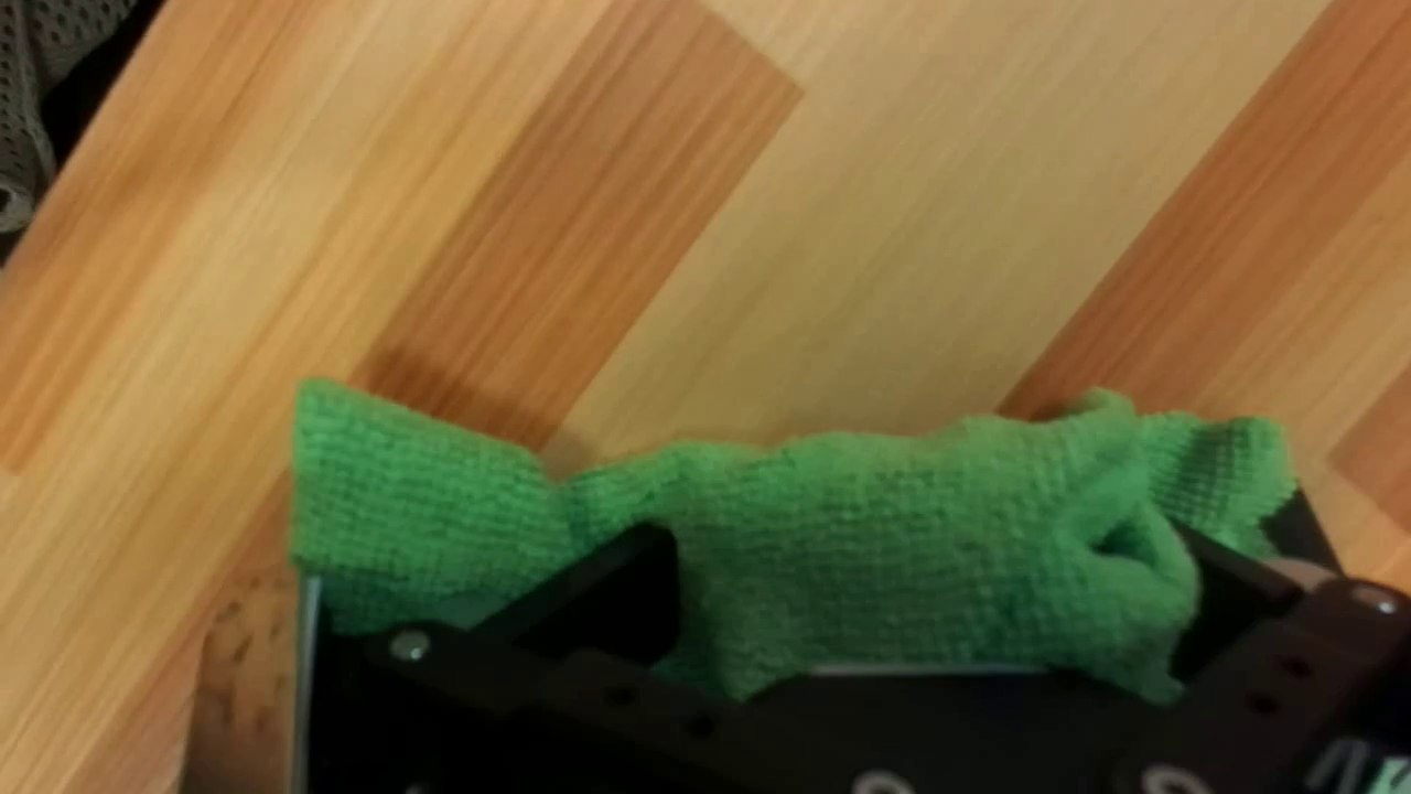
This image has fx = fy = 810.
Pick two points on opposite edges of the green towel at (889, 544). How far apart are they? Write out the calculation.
Actual span ≈ 15.9 cm
Endpoints: (291, 536), (1274, 550)
Span in pixels = √((1274 − 291)² + (550 − 536)²) = 983 px
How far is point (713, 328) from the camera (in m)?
0.132
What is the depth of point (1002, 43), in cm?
12.2
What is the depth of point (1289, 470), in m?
0.137
